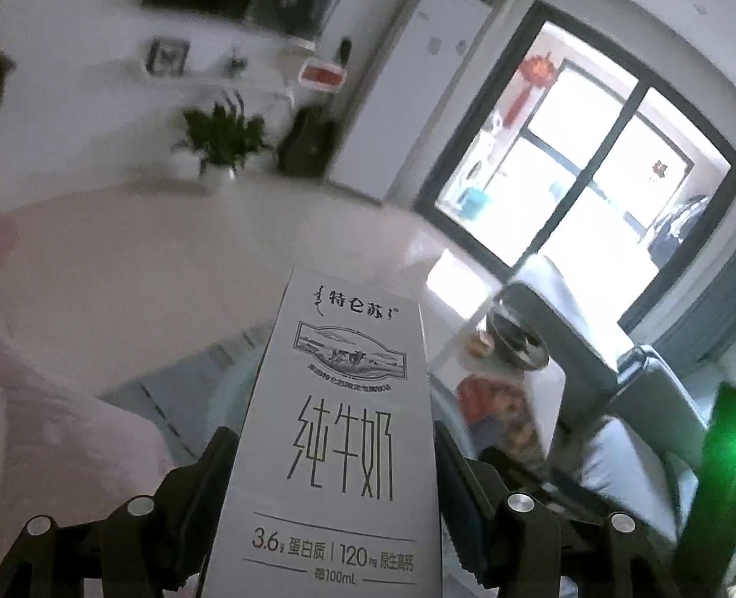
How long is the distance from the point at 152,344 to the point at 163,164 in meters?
1.08

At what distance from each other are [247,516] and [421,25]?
2466mm

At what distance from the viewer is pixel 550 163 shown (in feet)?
9.64

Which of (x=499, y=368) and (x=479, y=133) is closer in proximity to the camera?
(x=499, y=368)

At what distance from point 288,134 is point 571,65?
8.972 feet

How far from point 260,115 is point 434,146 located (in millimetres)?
1307

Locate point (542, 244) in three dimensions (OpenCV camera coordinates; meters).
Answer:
(1.313, -0.432, 2.570)

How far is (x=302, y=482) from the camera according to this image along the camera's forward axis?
0.268 ft

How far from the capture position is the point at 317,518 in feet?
0.25

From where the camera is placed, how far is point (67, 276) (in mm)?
923

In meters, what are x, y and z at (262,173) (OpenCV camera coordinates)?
(-0.623, -0.782, 2.132)

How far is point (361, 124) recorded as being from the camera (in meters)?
2.19

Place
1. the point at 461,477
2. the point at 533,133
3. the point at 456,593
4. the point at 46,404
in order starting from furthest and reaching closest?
the point at 533,133, the point at 456,593, the point at 46,404, the point at 461,477

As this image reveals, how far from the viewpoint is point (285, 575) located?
6.1 cm

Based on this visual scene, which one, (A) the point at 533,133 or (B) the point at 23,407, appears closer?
(B) the point at 23,407

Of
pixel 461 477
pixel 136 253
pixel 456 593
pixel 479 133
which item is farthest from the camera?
pixel 479 133

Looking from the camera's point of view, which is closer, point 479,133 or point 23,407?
point 23,407

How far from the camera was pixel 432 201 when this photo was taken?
2866 mm

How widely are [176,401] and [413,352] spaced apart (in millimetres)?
464

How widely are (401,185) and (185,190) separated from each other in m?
1.62

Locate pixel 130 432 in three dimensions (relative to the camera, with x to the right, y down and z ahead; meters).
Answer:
(-0.104, 0.056, 0.131)

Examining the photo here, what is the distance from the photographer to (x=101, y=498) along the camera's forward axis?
0.333 feet

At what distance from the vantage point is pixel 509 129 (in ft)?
10.32
